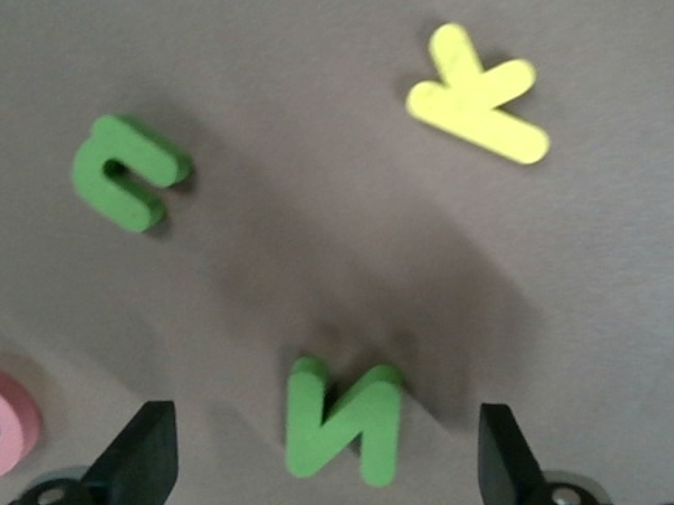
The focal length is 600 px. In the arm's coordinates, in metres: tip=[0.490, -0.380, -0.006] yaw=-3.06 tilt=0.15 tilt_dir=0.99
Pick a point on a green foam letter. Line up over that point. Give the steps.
Green foam letter: pixel (367, 412)
Where the gripper would land: (326, 444)
Offset right in the image ≈ 0.012 m
Offset up in the image ≈ 0.013 m
Image right, in the arm's axes = (cos(yaw), sin(yaw)) = (cos(-3.06), sin(-3.06)) = (-0.997, -0.082)
Image up, in the arm's axes = (-sin(yaw), cos(yaw)) = (0.082, -0.997)
Move = offset right × image right + offset up × image up = 0.012 × (-0.997, -0.082) + 0.013 × (0.082, -0.997) = (-0.011, -0.014) m
Goal = tip + move = (0.490, -0.380) + (-0.011, -0.014) = (0.479, -0.394) m
Distance to move = √((-0.011)² + (-0.014)²) = 0.018 m
Lined up before moving (within 0.02 m)? 0.018 < 0.02, so yes
